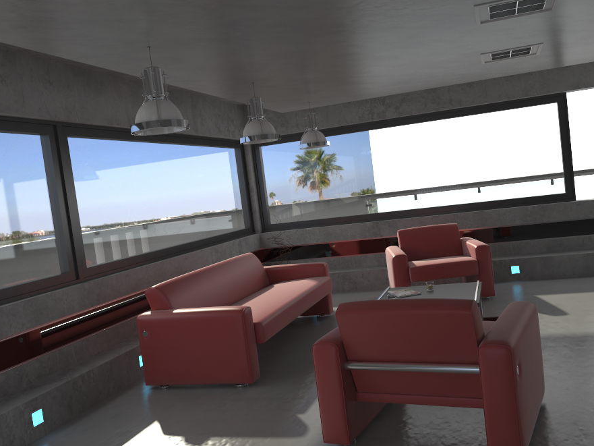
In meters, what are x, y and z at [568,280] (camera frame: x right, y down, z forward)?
(3.51, 0.74, 7.61)

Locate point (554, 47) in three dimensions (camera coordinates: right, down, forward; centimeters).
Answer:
(250, -170, 575)

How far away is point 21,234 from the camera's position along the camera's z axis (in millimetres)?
5094

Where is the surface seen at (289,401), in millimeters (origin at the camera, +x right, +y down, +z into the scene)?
(-56, 1348, 4514)

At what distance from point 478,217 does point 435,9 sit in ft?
16.5

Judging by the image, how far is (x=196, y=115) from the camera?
26.1 feet

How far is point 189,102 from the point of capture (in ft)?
25.6

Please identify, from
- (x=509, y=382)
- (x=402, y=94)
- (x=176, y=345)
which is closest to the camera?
(x=509, y=382)

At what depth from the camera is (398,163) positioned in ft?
29.4

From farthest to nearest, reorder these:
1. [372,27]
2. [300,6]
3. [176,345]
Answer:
[176,345] → [372,27] → [300,6]

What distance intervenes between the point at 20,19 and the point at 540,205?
701 cm

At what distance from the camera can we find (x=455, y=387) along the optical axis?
3318mm

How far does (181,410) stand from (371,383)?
5.83 ft

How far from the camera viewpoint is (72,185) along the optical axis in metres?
5.67

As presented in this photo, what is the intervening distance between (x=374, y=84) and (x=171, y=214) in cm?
290

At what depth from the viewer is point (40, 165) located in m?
5.38

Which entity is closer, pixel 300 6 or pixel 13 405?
pixel 300 6

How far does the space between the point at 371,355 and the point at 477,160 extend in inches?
229

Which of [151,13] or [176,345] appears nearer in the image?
[151,13]

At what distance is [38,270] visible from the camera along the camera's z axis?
5.23m

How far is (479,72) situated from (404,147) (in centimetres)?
232

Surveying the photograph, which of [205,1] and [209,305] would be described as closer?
[205,1]

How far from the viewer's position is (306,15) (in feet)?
12.2
